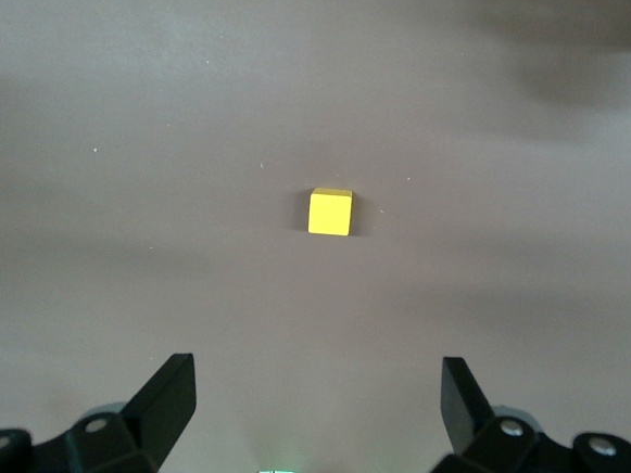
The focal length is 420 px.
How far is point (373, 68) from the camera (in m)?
0.520
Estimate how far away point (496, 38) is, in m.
0.509
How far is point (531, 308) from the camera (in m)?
0.587
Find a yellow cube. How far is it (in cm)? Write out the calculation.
Location: (329, 204)
Opposite edges: (310, 210), (350, 213)
Span in pixels = √((350 − 310)² + (213 − 210)²) = 40 px
True span ≈ 4.9 cm
Distance from the camera = focal length × true span ÷ span in pixels = 420 × 4.9 ÷ 40 = 51.5 cm
